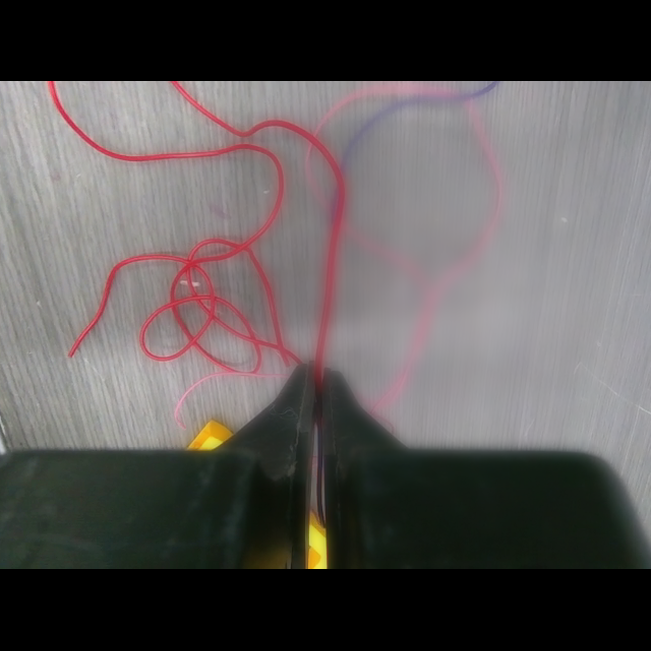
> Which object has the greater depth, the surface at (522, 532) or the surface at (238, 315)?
The surface at (238, 315)
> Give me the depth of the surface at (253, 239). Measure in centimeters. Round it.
About 20 centimeters
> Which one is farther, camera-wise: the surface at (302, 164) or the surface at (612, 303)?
The surface at (612, 303)
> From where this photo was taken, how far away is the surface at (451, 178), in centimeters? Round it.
About 21 centimeters
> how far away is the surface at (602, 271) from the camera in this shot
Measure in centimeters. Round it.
About 25 centimeters
